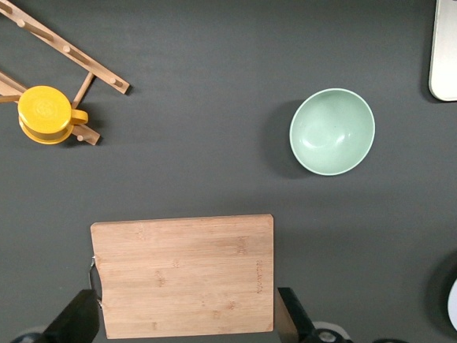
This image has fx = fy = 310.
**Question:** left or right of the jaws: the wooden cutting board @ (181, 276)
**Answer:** left

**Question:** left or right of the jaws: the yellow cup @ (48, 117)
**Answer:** left

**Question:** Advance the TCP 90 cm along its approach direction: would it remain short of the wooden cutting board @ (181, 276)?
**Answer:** no

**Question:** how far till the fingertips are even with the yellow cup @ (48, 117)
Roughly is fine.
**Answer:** 0.27 m

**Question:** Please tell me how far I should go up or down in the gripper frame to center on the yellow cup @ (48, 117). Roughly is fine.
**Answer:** up: 0.14 m

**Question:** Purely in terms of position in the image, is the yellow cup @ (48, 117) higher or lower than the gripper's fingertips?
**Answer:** higher

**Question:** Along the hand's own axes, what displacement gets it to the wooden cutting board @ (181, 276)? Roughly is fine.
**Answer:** left: 0.04 m, then down: 0.13 m, then forward: 0.40 m

